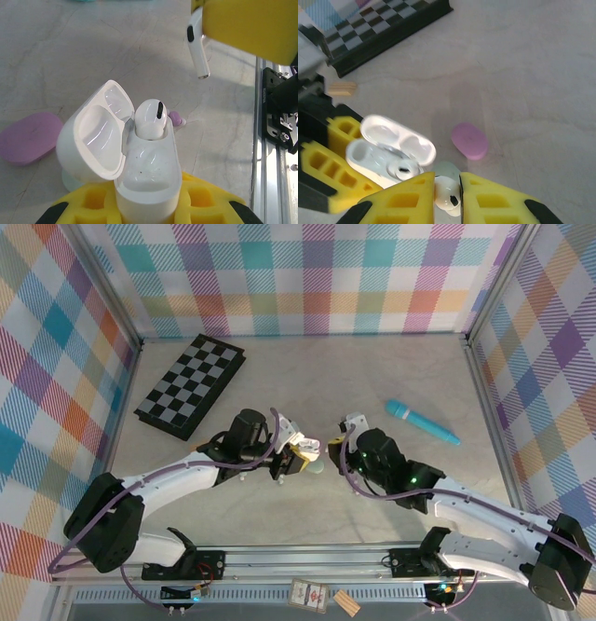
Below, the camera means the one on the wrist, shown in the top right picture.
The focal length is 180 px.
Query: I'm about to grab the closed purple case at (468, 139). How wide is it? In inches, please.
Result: 1.6 inches.
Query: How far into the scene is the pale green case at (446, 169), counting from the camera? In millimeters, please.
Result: 248 millimeters.
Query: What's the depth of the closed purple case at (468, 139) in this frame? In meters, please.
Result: 0.264 meters.
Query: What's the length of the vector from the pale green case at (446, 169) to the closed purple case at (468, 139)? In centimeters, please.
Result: 5.3 centimeters.
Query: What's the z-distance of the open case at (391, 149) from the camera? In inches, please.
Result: 5.5 inches.
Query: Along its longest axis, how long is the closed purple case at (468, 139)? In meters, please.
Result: 0.060 meters.
